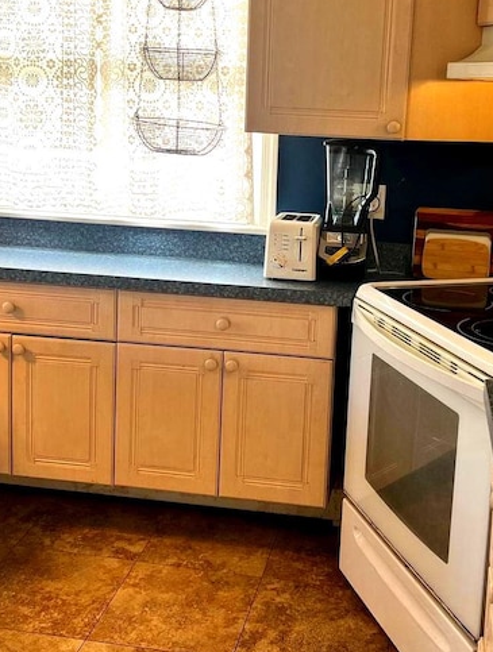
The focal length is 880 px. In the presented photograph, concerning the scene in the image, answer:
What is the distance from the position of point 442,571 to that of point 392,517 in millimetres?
286

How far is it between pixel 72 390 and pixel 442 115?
4.96 feet

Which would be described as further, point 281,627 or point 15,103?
point 15,103

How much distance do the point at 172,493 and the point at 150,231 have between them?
0.94 metres

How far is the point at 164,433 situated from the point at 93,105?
120cm

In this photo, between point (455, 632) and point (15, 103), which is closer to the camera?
point (455, 632)

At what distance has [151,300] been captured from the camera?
2888 mm

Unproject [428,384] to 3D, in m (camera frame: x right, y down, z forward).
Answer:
(0.44, 0.14, 2.12)

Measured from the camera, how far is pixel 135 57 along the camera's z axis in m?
3.10

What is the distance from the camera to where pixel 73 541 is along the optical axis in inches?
118

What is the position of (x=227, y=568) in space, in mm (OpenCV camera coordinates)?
(-56, 753, 2838)

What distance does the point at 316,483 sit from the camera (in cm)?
290

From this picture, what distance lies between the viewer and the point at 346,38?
2633 millimetres

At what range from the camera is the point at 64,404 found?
3033 millimetres

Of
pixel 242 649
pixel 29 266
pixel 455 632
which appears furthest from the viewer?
pixel 29 266

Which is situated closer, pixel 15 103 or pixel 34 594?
pixel 34 594

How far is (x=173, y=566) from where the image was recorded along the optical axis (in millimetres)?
2856

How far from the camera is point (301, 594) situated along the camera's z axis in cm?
270

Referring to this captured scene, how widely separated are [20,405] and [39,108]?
42.2 inches

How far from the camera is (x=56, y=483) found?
3.24 metres

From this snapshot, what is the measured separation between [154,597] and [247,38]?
5.65ft

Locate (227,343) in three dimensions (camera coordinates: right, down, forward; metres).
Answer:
(-0.06, 0.05, 2.85)

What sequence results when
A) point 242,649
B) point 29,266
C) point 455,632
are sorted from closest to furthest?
point 455,632
point 242,649
point 29,266
